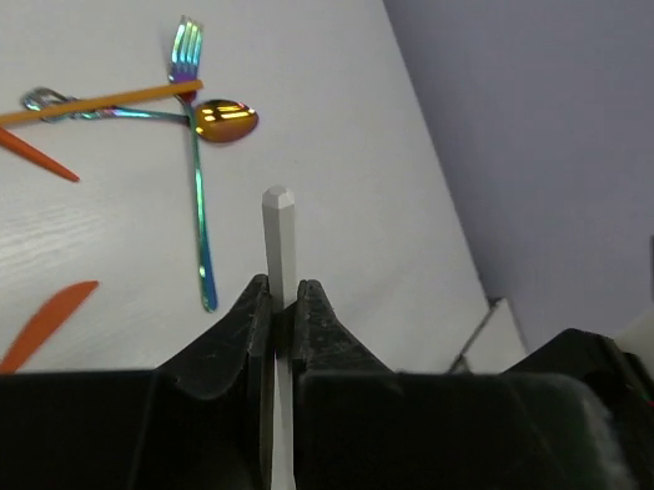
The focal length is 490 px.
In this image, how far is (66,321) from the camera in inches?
10.02

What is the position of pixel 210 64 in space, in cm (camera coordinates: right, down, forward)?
(-9.2, -14.3, 37.9)

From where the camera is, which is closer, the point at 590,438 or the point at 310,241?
the point at 590,438

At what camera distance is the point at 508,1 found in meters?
0.637

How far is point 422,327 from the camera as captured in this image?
0.553m

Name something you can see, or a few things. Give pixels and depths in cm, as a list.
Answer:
- orange stick (36, 158): 25.6 cm
- gold spoon (226, 120): 35.5 cm

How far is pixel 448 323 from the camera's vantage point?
60.6 cm

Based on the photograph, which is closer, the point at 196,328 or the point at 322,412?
the point at 322,412

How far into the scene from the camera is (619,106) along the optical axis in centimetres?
60.9

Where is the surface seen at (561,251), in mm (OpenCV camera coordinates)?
(329, 9, 698)

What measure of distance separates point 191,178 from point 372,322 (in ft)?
0.761

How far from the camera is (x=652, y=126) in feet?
1.960

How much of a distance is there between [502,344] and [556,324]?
9.2 cm

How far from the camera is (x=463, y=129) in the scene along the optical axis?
0.717 metres

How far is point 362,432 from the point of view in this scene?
32 millimetres

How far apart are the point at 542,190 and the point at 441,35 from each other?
0.857 ft

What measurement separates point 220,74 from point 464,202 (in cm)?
47.5

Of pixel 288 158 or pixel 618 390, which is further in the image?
pixel 288 158
